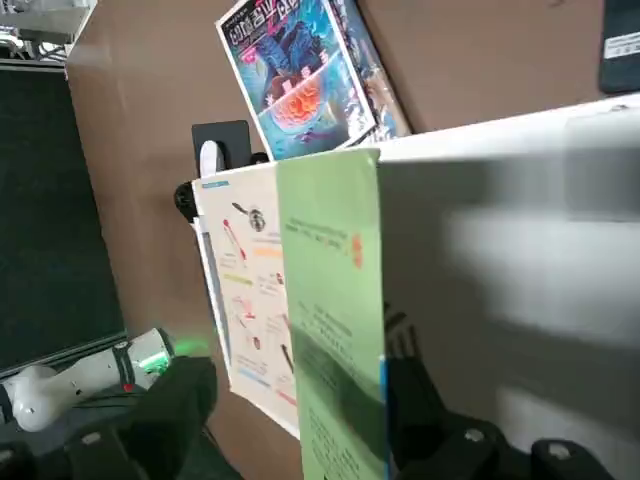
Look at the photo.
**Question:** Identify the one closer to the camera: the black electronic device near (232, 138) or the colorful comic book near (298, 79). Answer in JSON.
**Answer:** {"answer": "colorful comic book"}

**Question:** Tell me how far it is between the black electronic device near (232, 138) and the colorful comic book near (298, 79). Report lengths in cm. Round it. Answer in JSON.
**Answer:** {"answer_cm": 22}

